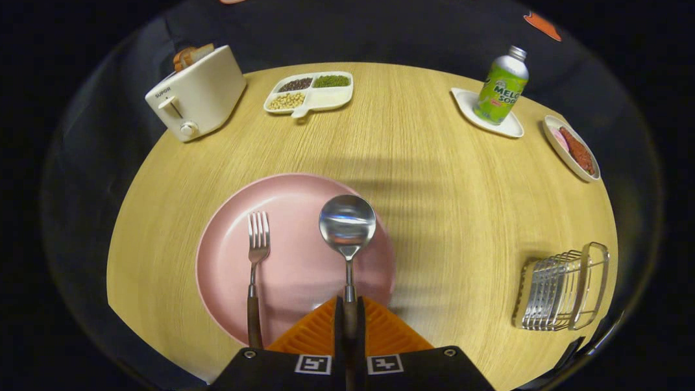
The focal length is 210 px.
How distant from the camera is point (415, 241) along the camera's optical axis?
21.3 centimetres

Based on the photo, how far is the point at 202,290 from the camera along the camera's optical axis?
0.160 metres

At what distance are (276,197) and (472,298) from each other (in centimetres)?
25.5

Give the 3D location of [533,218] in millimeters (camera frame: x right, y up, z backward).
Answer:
(254, -28, -207)

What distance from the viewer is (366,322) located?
0.097m

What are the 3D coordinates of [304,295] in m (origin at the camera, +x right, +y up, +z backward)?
(-0.043, -0.112, -0.184)

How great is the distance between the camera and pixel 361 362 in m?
0.058

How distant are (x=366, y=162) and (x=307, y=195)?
0.093m

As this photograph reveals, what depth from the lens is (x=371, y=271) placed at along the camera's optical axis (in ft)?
0.612

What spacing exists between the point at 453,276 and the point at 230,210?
259mm

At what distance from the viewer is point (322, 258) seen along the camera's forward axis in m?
0.203

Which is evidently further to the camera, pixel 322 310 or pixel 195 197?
pixel 195 197

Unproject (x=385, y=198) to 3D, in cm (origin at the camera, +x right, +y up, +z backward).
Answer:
(4.4, -0.3, -24.2)

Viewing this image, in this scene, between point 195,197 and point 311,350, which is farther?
point 195,197

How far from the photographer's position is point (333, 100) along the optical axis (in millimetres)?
335

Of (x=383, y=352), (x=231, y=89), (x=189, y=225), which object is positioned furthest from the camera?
(x=231, y=89)

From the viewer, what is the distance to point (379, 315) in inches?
4.15

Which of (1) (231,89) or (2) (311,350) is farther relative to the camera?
(1) (231,89)

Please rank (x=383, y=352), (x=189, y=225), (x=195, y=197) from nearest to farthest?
1. (x=383, y=352)
2. (x=189, y=225)
3. (x=195, y=197)

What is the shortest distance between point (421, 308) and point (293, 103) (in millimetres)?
403

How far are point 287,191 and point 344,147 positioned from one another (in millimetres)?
110

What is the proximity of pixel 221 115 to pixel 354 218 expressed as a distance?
35.3 cm

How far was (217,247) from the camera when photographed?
20.0 cm
